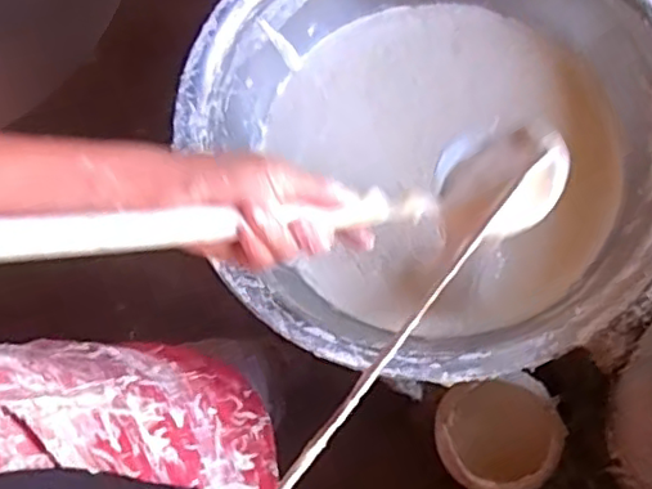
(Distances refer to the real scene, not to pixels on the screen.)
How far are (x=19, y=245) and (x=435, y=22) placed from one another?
2.175 feet

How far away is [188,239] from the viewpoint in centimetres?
43.1

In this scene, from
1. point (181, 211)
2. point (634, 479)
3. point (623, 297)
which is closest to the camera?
point (181, 211)

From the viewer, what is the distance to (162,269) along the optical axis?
49.28 inches

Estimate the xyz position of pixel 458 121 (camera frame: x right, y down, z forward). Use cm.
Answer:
(16.9, -15.6, 89.8)

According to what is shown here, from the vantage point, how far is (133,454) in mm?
540

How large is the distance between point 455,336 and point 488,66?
34.3 cm

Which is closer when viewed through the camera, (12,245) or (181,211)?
(12,245)

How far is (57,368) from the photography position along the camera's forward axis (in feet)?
1.820

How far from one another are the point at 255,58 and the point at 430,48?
8.63 inches

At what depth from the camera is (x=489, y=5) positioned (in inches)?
35.32

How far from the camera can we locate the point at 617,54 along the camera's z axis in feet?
2.648

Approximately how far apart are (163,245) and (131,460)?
19.4 cm

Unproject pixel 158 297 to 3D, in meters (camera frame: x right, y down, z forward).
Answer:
(-0.277, 0.088, 1.269)

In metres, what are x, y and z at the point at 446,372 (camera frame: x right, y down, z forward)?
(0.110, 0.114, 0.649)

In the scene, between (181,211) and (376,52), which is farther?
(376,52)

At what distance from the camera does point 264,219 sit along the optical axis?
1.443 ft

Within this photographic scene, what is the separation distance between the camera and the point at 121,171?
42.9 cm

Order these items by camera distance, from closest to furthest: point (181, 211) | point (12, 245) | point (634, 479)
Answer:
1. point (12, 245)
2. point (181, 211)
3. point (634, 479)

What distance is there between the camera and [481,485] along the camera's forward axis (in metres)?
0.841

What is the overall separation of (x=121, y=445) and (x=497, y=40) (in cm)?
63.1

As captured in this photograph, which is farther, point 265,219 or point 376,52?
point 376,52

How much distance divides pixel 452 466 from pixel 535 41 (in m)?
0.520
